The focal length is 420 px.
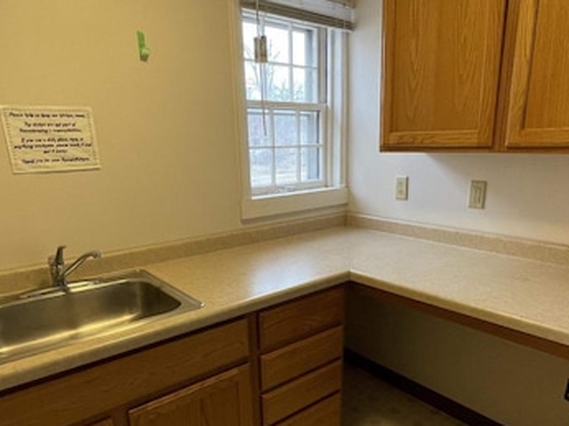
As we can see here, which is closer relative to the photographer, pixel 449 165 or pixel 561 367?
pixel 561 367

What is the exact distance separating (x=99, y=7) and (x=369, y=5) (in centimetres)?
125

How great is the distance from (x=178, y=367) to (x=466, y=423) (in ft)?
4.98

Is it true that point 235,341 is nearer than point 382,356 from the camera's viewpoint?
Yes

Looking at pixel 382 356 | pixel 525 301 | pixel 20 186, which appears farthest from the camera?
pixel 382 356

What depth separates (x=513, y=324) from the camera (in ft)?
3.86

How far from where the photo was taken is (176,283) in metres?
1.59

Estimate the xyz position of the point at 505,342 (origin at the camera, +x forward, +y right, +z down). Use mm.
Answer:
(1772, 987, 582)

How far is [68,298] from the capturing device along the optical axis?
60.9 inches

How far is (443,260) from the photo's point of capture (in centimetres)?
175

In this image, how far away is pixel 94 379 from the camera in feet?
3.63

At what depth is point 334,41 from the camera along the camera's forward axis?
2.37 meters

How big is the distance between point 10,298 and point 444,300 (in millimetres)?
1474

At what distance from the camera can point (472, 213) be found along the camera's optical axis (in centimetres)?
191

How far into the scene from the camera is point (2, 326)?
1432 millimetres

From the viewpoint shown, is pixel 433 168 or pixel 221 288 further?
pixel 433 168

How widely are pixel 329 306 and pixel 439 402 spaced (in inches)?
38.3

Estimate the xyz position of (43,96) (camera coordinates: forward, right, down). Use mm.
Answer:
(1577, -821, -383)

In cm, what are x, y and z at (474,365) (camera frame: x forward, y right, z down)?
(190, 91, 74)

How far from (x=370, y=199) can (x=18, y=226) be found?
1632 mm

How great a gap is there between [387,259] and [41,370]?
131 centimetres

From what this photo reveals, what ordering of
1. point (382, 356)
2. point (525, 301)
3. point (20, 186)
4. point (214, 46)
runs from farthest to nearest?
1. point (382, 356)
2. point (214, 46)
3. point (20, 186)
4. point (525, 301)

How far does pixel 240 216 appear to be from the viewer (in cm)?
209
